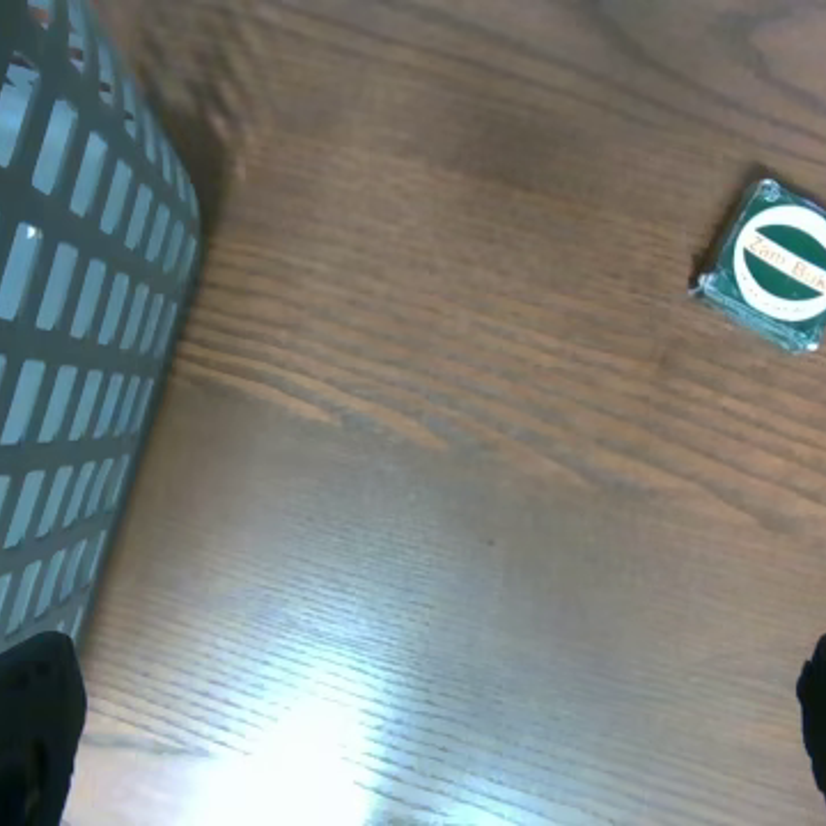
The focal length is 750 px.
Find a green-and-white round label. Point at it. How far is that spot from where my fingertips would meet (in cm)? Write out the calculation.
Where the fingertips would meet: at (428, 678), depth ≈ 9.5 cm
Green-and-white round label: at (792, 251), depth ≈ 35.8 cm
Forward = object depth - fingertip depth = 35.8 - 9.5 = 26.3 cm
Right of the fingertips ≈ 17.3 cm
Down from the fingertips ≈ -11.3 cm
Total distance = √(forward² + right² + down²) = √(26.3² + 17.3² + (-11.3)²) = 33.4 cm
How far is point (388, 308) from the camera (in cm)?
38.5
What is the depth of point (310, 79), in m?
0.392
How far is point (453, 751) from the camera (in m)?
0.376
